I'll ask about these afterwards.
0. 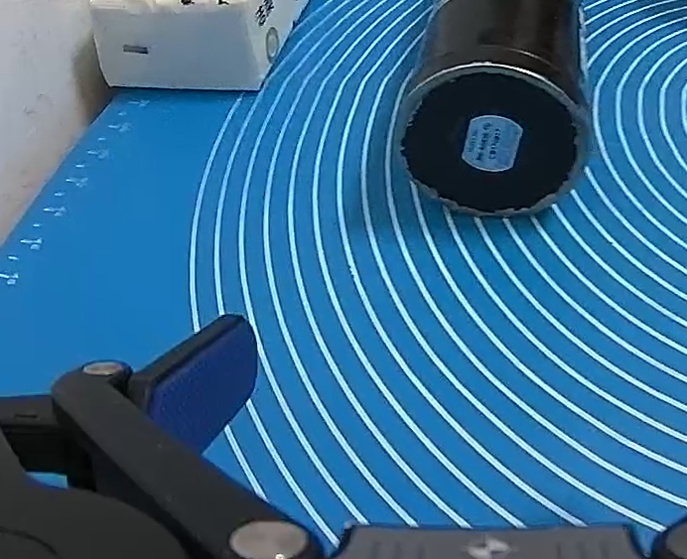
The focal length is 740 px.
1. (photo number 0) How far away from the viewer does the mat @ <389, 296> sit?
25.6 cm
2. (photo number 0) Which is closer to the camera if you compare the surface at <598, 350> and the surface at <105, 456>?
The surface at <105, 456>
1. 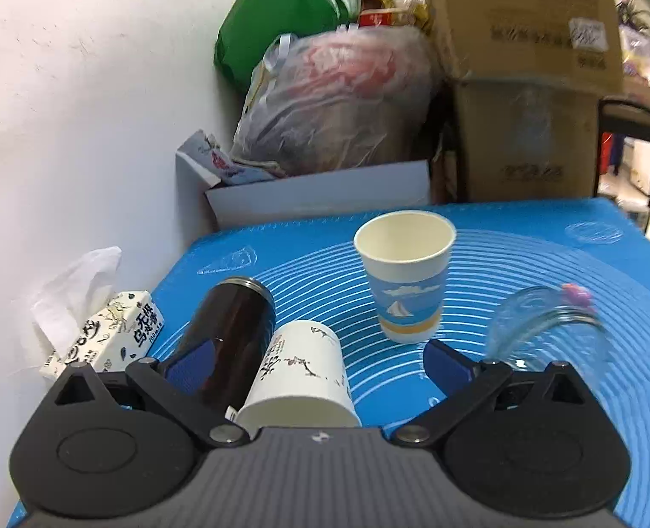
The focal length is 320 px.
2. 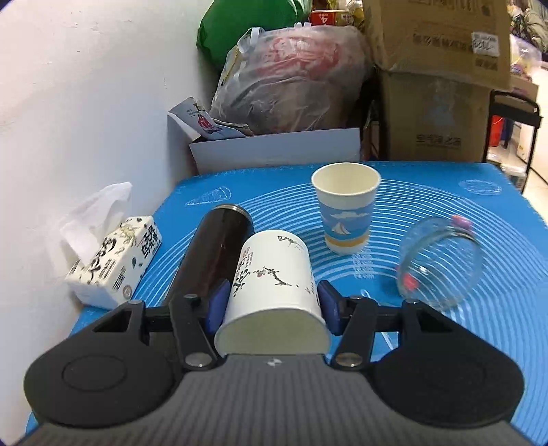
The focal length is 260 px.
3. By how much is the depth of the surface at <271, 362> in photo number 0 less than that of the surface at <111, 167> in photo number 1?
9.3 cm
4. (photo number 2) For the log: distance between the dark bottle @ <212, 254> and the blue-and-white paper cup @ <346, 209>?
13.3 cm
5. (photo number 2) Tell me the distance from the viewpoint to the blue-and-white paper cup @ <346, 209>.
24.0 cm
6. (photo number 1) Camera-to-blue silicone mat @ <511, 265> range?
28.6 cm
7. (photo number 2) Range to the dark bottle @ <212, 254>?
23.1 cm
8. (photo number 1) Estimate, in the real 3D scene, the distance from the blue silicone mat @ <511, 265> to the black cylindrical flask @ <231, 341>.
27.4 cm
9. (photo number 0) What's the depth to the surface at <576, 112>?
23.0 cm
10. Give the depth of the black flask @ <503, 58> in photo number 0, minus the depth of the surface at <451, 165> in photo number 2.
-18.2 cm
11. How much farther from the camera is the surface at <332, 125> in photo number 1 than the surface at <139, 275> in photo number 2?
15.5 cm
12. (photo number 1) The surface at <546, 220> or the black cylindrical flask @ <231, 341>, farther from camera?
The surface at <546, 220>
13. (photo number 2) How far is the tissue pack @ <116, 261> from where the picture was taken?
25.6 cm
